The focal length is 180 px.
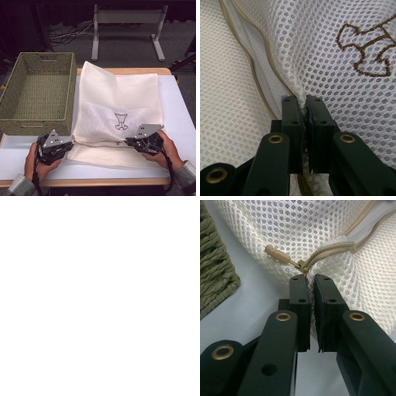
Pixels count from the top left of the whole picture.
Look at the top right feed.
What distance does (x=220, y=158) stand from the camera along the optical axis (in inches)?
4.25

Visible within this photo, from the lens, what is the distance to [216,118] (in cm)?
12.8

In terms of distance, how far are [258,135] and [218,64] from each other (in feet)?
0.282

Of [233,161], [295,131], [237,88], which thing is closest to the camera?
[295,131]

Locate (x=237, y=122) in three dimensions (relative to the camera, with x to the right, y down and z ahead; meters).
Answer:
(-0.044, 0.018, 0.127)

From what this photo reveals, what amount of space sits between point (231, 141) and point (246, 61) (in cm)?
7.9

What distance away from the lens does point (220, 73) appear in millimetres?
158

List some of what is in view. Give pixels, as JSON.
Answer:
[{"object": "emblem", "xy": [370, 46]}]

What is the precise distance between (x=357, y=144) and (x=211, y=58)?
0.154 m

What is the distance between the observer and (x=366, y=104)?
112 mm

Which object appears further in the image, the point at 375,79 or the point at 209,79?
the point at 209,79

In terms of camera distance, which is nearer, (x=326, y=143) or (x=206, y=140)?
(x=326, y=143)

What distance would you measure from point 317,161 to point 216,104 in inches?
3.80

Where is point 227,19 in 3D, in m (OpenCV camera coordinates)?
(-0.073, -0.082, 0.178)

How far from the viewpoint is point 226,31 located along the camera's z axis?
0.176m

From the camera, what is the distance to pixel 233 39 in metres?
0.173

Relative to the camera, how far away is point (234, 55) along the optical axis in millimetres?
166

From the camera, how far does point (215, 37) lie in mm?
173
